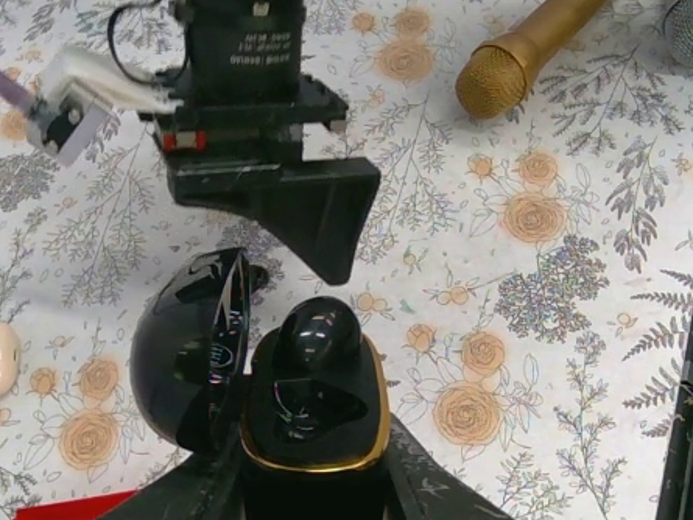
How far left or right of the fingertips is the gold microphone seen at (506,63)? 125 millimetres to the right.
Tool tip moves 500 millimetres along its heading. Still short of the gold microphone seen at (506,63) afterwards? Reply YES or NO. NO.
